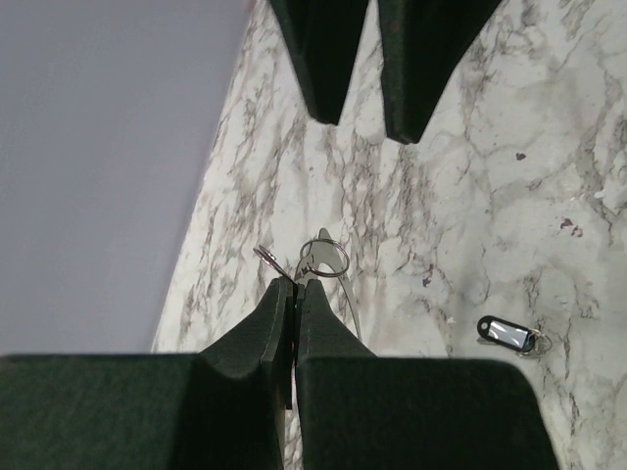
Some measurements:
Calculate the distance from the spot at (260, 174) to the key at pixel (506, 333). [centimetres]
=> 43.5 cm
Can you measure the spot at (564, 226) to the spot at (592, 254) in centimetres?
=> 3.1 cm
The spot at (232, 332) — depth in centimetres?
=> 9.1 cm
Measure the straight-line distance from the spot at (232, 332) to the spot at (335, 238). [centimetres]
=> 40.3 cm
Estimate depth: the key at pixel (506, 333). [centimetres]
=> 33.4 cm
